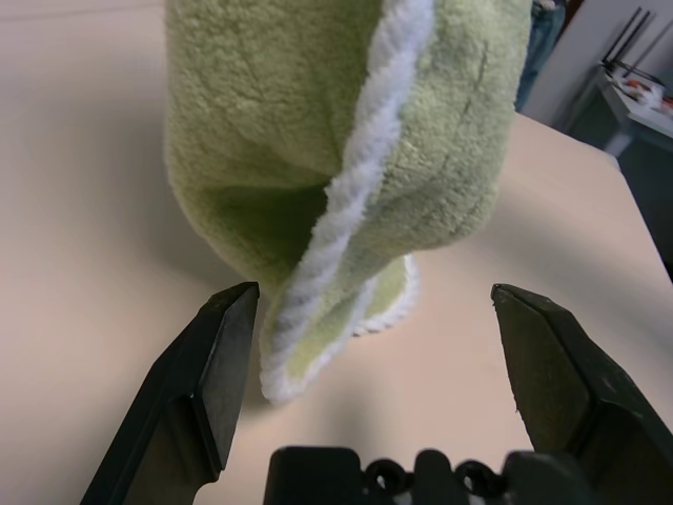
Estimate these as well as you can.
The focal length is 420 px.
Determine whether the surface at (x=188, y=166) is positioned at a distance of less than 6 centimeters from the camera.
no

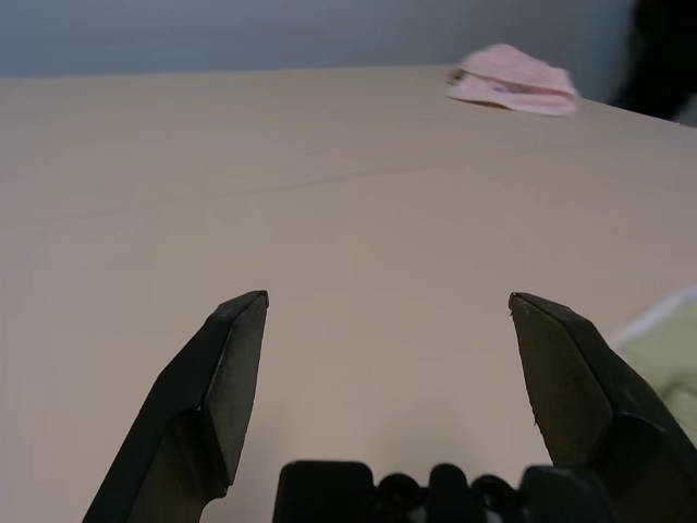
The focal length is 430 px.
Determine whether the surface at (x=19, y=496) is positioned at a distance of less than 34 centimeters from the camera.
yes

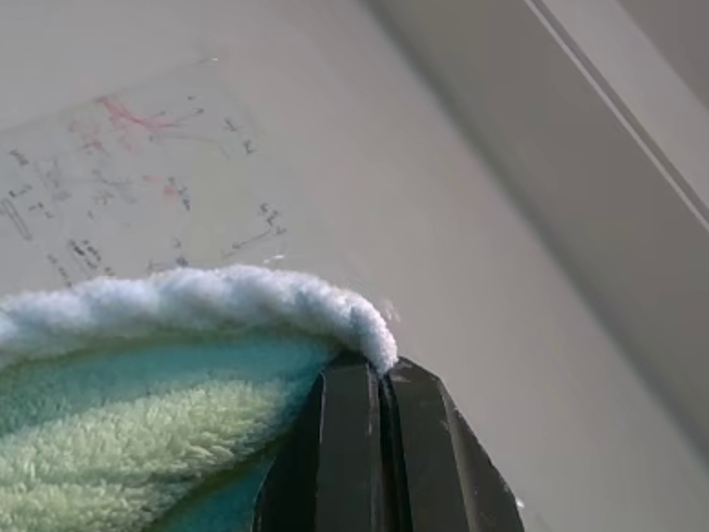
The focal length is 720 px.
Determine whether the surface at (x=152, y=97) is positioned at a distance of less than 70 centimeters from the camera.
no

